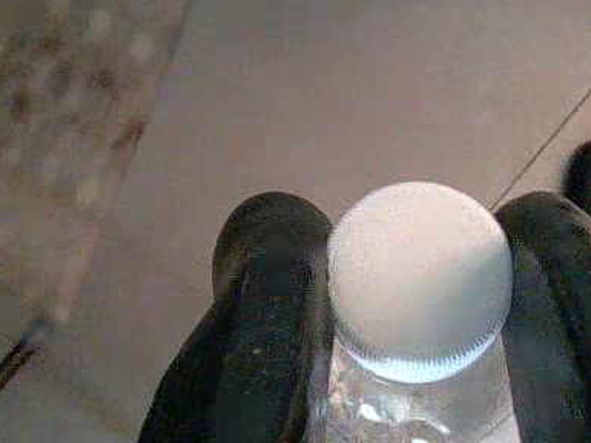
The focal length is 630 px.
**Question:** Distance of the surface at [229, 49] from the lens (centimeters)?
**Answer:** Approx. 65 cm

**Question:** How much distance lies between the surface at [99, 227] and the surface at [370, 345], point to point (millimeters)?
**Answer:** Approx. 710 mm

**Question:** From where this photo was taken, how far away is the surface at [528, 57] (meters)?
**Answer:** Approx. 0.55 m

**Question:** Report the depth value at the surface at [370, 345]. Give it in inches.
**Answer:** Approx. 3 in

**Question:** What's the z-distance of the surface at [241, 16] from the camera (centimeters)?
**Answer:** Approx. 63 cm

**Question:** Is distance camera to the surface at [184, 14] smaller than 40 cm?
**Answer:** No

